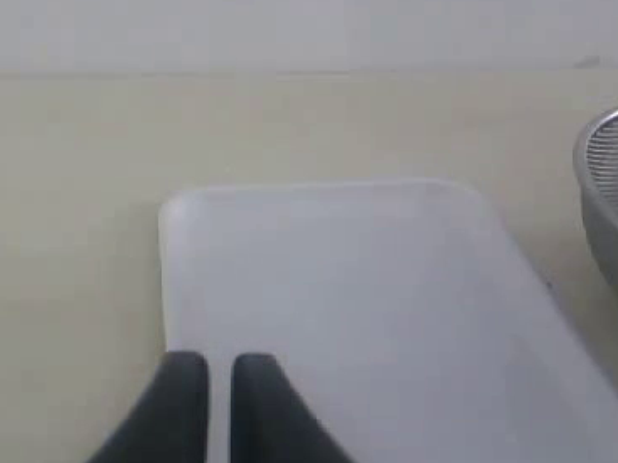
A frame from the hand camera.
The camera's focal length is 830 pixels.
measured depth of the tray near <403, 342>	16.1 inches
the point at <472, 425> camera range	14.5 inches
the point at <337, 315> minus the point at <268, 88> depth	-9.1 inches
